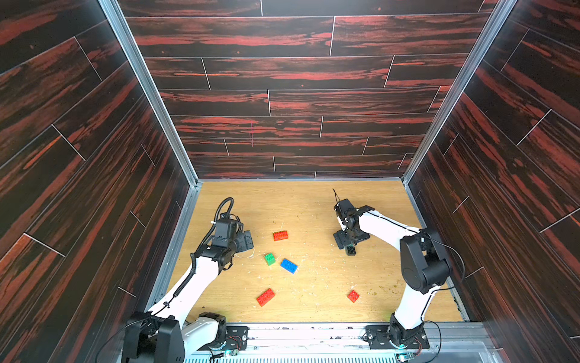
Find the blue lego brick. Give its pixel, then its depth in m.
(292, 267), 0.894 m
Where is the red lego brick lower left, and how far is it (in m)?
(265, 298), 0.822 m
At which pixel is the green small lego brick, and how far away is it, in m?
(270, 259), 0.898 m
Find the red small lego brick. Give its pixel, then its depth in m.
(352, 295), 0.826 m
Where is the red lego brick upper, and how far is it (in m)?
(277, 236), 0.986 m
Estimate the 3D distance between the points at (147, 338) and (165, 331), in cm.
9.6
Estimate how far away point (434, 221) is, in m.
1.021
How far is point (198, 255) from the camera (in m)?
0.578
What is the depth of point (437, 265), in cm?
50.4
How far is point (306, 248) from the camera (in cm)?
97.2
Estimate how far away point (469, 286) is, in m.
0.833
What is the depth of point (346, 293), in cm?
85.0
